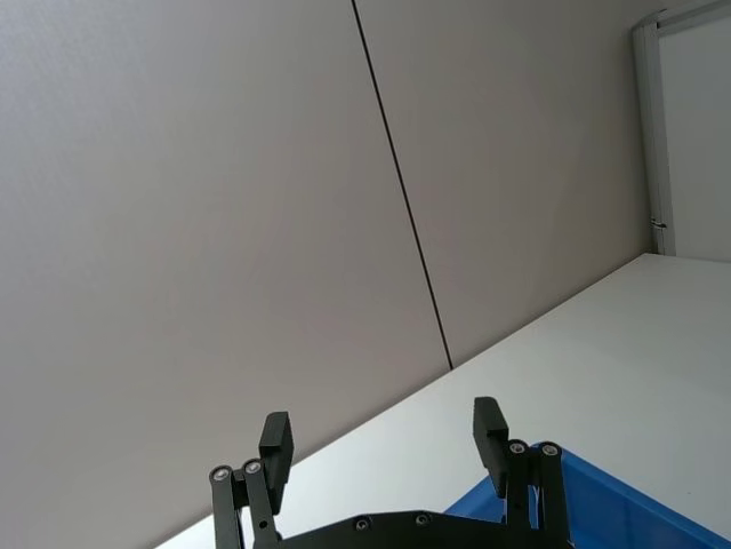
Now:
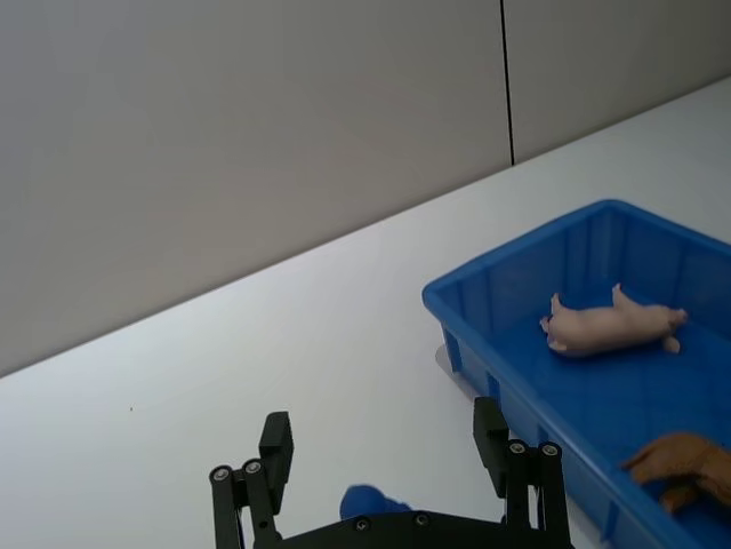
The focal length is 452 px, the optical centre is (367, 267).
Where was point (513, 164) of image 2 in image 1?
[452, 367]
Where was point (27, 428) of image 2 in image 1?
out of view
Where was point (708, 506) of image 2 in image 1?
out of view
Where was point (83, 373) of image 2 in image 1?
out of view
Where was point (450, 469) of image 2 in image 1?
out of view
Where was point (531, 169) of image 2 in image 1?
[469, 375]
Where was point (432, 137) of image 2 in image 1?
[368, 357]
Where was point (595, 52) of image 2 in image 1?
[507, 260]
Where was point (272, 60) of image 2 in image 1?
[202, 313]
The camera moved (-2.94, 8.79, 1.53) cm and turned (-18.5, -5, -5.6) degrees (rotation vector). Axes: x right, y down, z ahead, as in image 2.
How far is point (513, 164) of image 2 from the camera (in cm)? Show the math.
In image 1: (452, 367)
Lens distortion: small
Corrected for the turn = (452, 367) rotated by (18.5, 5, 5.6) degrees = (489, 230)
Parallax in y = 230 - 164 = 66 px
Pixels from centre = 230 - 267 = -37 px
Depth = (focal length * move down - pixels from centre * move ahead) / parallax = (452 * 8.79 - (-37) * 1.53) / 66 = (3973.08 - (-56.61)) / 66 = 4029.69 / 66 = 61.1 cm
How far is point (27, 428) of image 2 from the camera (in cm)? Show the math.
In image 1: out of view, so can't triangulate
Estimated depth ~ 39.2 cm
